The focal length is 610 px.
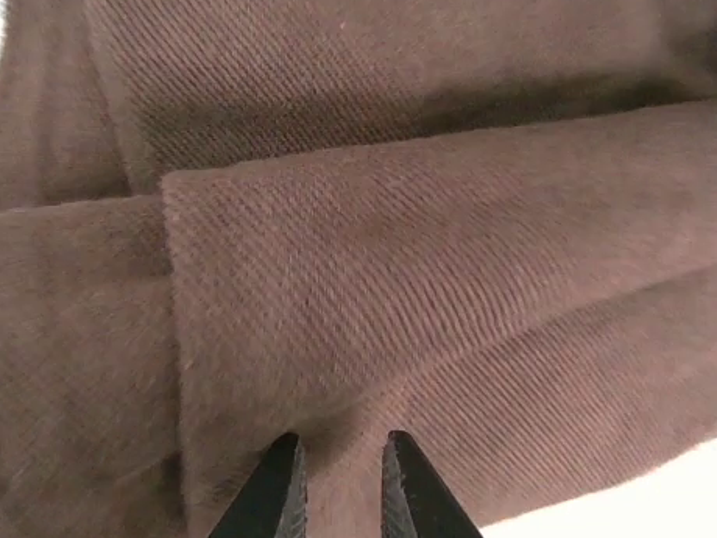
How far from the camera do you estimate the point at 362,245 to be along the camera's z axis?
0.099 meters

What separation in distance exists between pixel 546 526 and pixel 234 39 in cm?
17.1

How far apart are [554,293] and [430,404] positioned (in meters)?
0.031

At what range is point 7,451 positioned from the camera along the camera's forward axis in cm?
8.7

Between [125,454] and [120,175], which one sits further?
[120,175]

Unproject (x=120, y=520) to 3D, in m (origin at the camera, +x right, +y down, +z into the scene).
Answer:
(-0.037, 0.039, 0.095)

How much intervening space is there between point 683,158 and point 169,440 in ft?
0.357

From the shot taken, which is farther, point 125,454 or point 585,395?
point 585,395

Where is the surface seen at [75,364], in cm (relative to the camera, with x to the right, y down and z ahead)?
(-4.3, 1.5, 9.2)

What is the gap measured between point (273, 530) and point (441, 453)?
0.195 feet

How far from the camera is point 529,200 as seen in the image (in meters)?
0.110

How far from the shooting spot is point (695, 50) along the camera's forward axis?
0.158 metres

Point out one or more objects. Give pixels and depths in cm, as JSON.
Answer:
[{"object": "long pants", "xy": [462, 251], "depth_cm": 10.3}]

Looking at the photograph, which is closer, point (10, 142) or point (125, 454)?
point (125, 454)

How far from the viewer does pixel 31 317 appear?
0.092 metres

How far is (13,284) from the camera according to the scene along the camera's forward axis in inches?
3.62

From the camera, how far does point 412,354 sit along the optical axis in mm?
99

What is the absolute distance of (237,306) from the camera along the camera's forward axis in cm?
9.2
